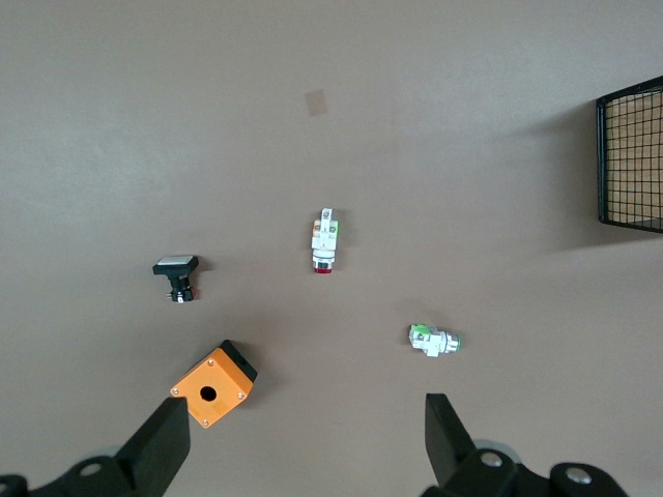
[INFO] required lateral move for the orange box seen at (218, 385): Left
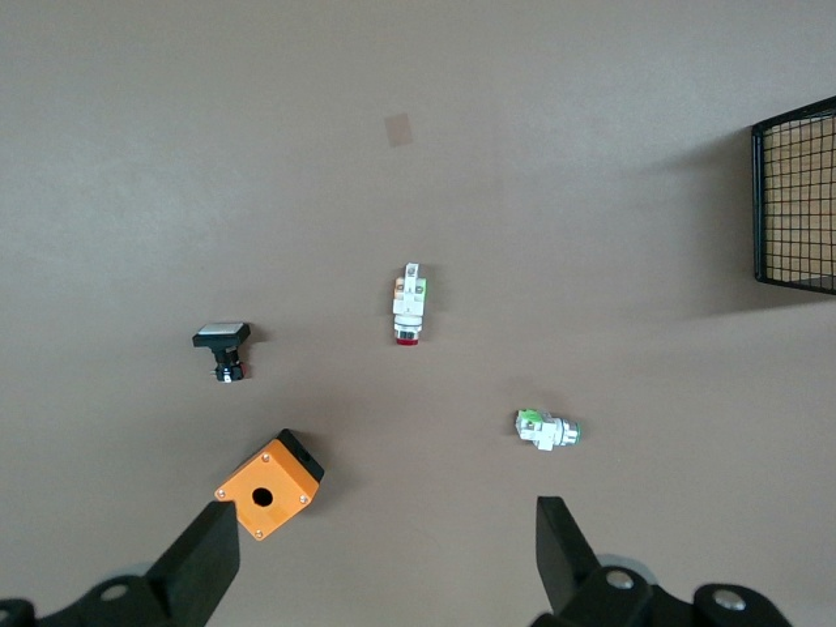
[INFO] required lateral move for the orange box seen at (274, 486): Left
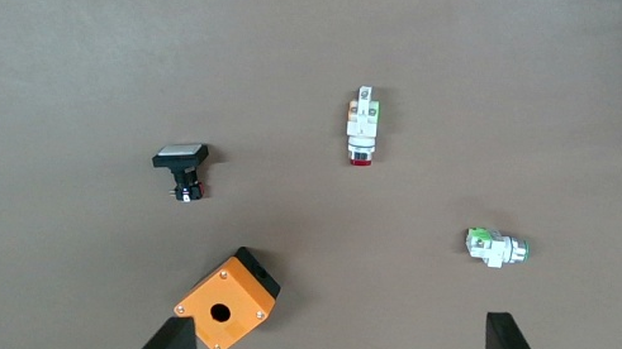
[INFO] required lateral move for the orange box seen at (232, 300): Left
